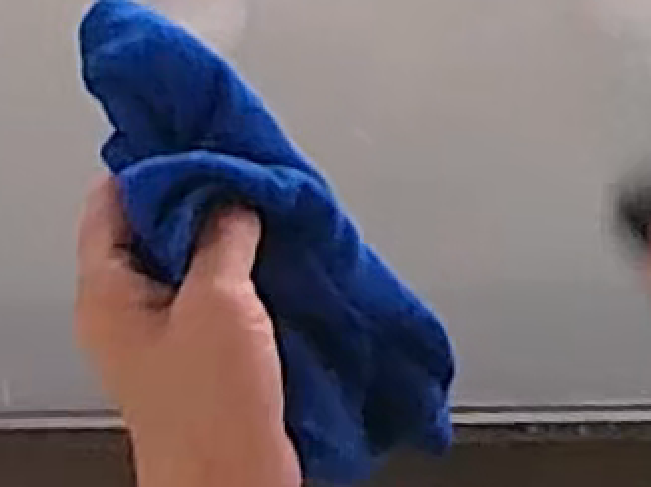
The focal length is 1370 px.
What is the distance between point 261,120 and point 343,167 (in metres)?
0.789

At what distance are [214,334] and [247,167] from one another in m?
0.056

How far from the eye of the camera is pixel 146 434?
420 millimetres

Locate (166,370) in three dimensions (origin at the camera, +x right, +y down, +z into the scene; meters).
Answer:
(-0.048, 0.039, 0.422)

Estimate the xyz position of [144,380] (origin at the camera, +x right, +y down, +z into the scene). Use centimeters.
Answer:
(-5.5, 4.2, 42.5)

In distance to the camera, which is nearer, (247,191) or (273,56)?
(247,191)

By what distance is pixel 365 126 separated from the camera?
48.82 inches

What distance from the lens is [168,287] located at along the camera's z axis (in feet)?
1.417

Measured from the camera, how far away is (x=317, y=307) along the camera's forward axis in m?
0.459

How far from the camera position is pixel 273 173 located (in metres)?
0.447

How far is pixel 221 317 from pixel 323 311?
1.89 inches

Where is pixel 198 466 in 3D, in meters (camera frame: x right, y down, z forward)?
(-0.037, 0.066, 0.410)

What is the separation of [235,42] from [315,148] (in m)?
0.124

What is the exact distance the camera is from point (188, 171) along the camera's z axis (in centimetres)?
43.2

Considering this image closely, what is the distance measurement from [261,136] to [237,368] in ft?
0.271

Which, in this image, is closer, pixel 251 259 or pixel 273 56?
pixel 251 259

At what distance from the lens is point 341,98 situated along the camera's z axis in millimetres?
1228

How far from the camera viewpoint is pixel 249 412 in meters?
0.417

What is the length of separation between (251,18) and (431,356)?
72.9 centimetres

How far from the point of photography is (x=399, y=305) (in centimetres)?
47.8
